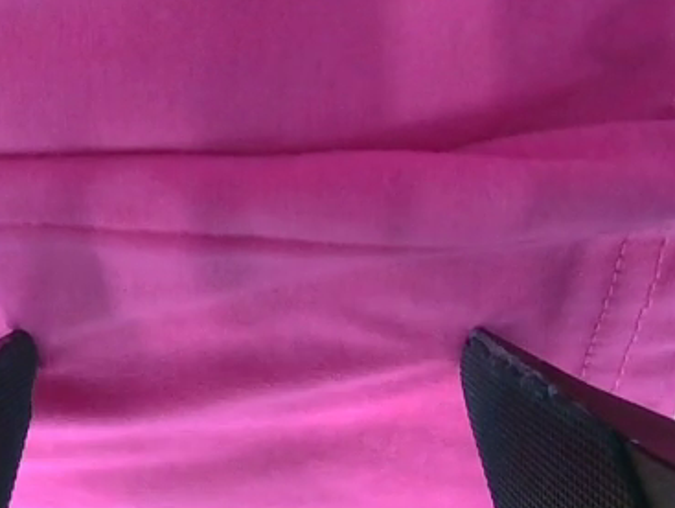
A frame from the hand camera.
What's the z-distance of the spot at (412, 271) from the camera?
134 millimetres

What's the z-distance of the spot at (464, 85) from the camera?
116 millimetres

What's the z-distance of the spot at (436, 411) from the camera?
161 millimetres

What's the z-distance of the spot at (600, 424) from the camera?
98 millimetres

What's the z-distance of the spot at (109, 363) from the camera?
143 millimetres

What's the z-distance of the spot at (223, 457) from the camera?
165 millimetres

